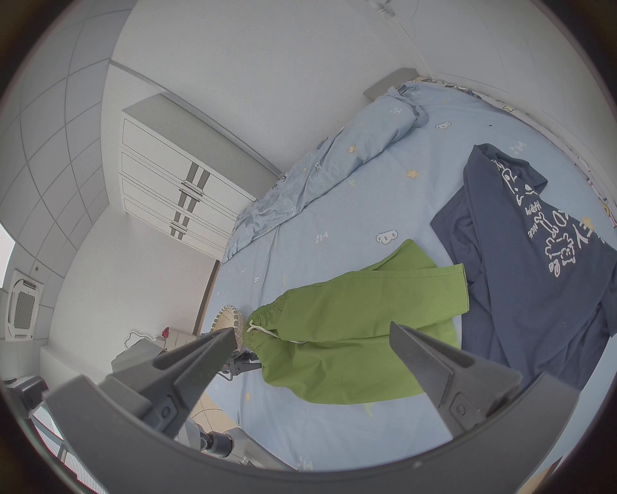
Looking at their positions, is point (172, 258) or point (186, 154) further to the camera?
point (172, 258)

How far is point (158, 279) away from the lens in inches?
92.40

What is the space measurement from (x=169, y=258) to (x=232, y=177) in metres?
2.422

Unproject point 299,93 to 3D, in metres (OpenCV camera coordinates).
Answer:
(-0.072, -1.285, 1.083)

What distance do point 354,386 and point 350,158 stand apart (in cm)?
68.2

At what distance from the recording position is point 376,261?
0.363m

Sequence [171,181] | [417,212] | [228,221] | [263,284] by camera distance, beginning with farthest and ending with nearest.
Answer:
[228,221] > [171,181] > [263,284] > [417,212]

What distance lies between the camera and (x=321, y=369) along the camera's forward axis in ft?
1.016

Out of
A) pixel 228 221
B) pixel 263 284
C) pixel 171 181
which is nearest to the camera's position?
pixel 263 284

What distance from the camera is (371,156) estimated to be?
0.537 metres

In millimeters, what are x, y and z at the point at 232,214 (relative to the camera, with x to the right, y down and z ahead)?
(-787, -343, 1628)

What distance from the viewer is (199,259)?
3.014 metres

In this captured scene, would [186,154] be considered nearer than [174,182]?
Yes

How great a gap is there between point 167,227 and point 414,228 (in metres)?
2.675

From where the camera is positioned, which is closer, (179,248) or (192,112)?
(192,112)

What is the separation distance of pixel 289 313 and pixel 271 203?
28.37 inches

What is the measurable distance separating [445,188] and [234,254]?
51.90 inches

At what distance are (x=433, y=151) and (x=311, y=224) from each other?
0.472 m

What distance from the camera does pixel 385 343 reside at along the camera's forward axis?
0.257 meters

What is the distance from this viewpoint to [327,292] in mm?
376

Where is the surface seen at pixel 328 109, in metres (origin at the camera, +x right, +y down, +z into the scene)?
(0.177, -1.187, 1.170)

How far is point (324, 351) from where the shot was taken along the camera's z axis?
1.046 feet

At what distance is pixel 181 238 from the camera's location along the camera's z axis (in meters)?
2.046
